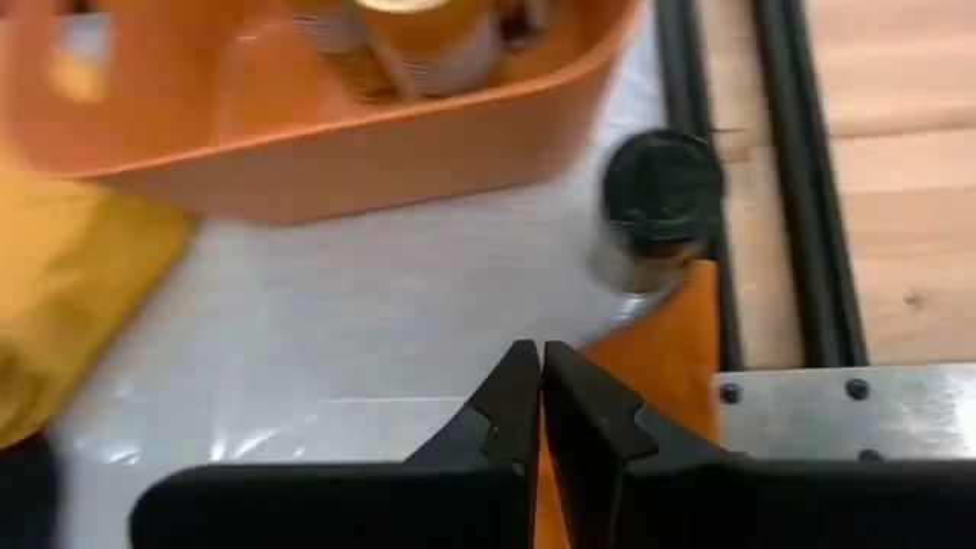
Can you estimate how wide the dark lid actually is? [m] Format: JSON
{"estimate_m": 0.041}
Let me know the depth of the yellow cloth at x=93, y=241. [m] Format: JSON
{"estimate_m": 0.280}
